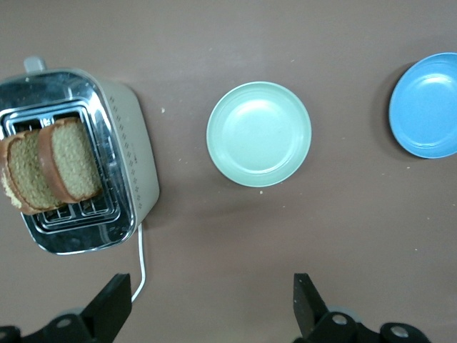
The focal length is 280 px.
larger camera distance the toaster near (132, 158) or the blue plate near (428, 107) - the blue plate
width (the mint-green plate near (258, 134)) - 20 centimetres
